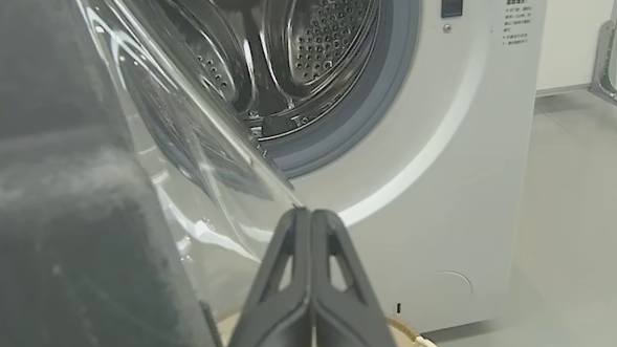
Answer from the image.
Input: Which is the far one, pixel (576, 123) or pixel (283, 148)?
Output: Pixel (576, 123)
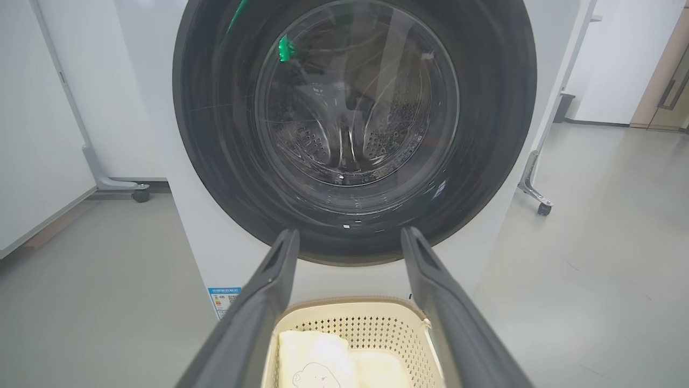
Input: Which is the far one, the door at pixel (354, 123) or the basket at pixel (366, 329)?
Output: The basket
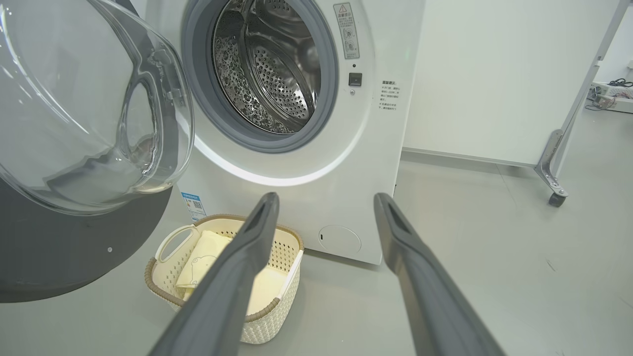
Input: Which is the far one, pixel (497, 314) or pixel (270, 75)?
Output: Pixel (270, 75)
